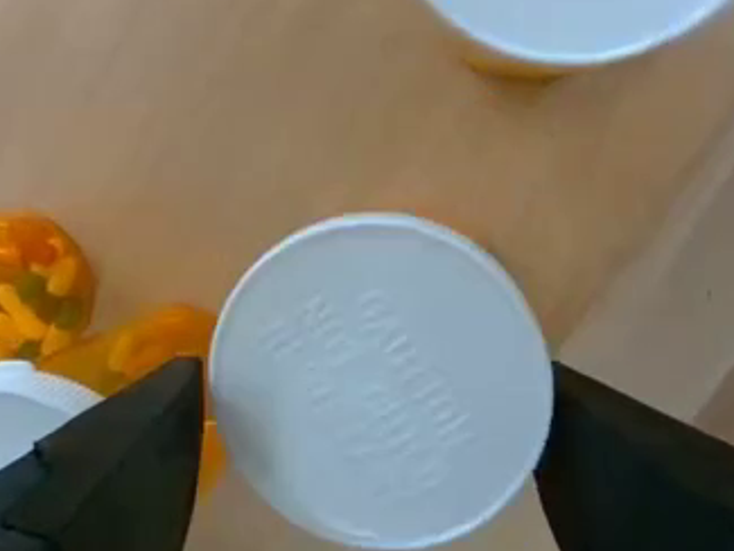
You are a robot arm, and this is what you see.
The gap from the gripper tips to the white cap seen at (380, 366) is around 0.02 m.
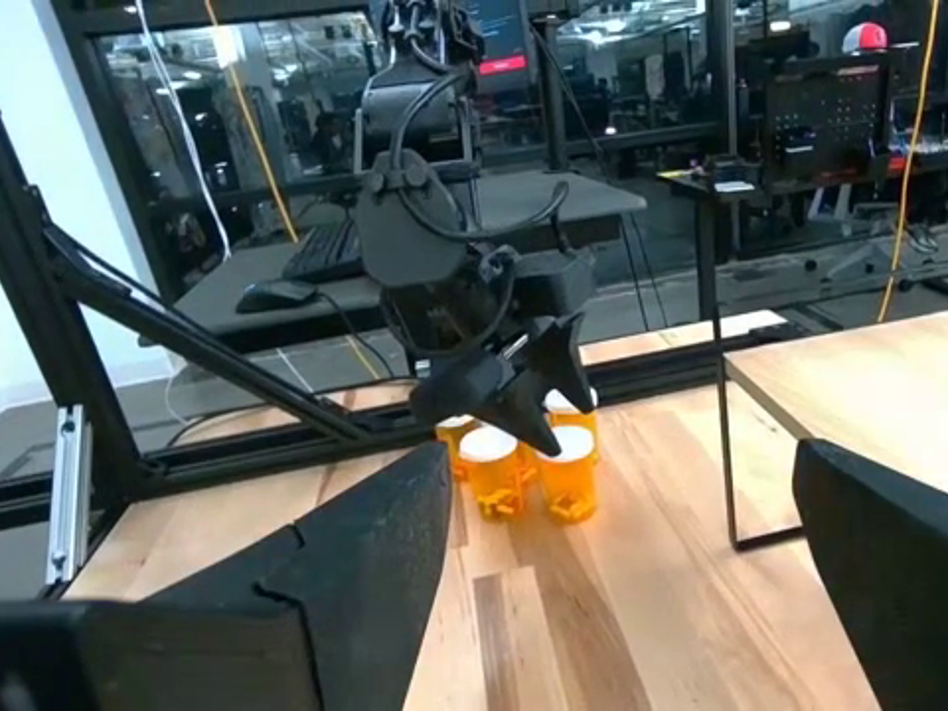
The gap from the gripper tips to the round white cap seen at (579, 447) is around 0.38 m.
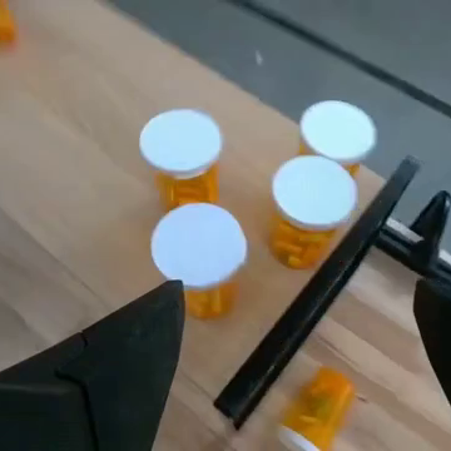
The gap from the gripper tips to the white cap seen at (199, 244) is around 0.10 m.
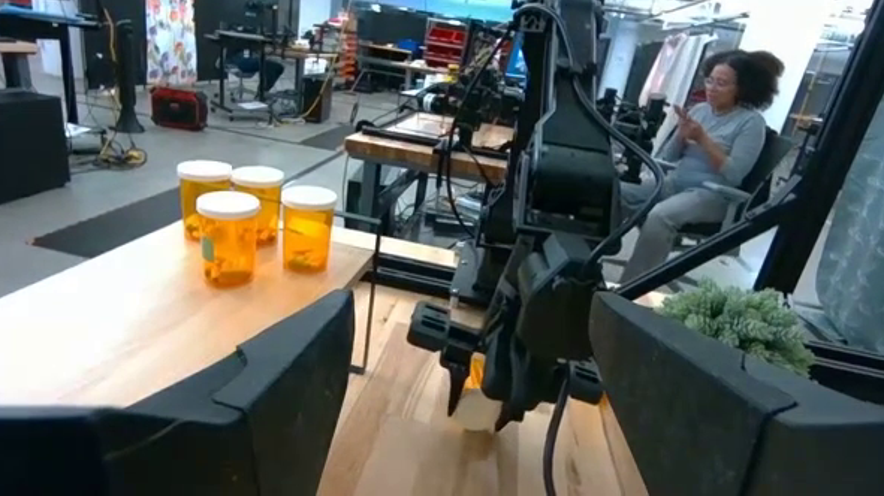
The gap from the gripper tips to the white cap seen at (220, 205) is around 0.31 m.
